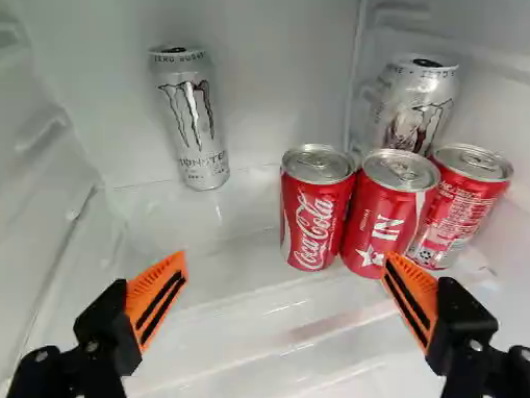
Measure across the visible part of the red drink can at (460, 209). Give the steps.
Physical size ≈ 10.5 cm
Opposite edges: (447, 266), (476, 147)
Apparent size = √((476 − 447)² + (266 − 147)²) = 122 px
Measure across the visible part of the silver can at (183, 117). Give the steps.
Physical size ≈ 5.7 cm
Opposite edges: (165, 122), (217, 110)
Apparent size = √((217 − 165)² + (122 − 110)²) = 53 px
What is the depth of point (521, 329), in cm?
21.1
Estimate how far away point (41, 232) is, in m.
0.223
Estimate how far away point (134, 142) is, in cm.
32.2
